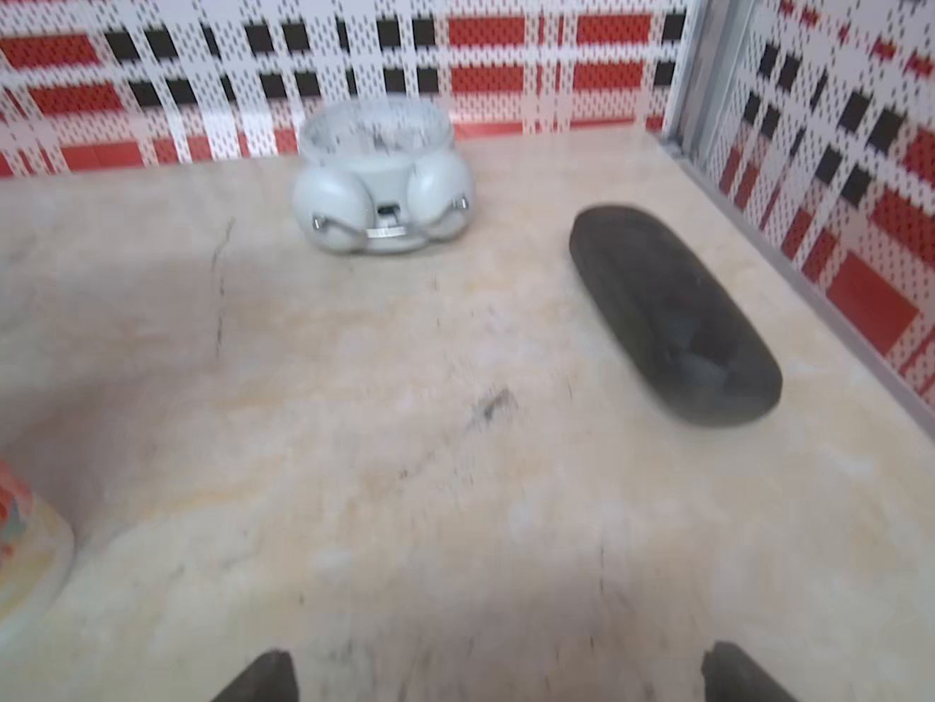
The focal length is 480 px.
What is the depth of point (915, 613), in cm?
18.4
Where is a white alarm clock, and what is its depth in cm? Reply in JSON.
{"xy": [385, 182], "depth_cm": 30.0}
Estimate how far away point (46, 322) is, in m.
0.282
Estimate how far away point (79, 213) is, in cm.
35.9
